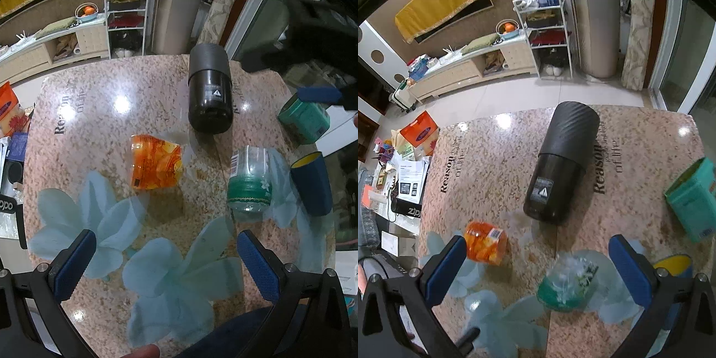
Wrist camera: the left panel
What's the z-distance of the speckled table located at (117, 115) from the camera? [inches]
Depth: 9.6 in.

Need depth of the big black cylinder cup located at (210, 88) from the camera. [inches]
I'd say 8.4 in.

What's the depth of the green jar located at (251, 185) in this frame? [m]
0.192 m, roughly.

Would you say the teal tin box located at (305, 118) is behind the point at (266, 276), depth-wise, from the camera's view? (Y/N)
Y.

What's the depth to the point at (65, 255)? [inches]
Looks like 2.7 in.

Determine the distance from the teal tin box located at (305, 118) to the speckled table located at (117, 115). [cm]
Around 34.7 cm.

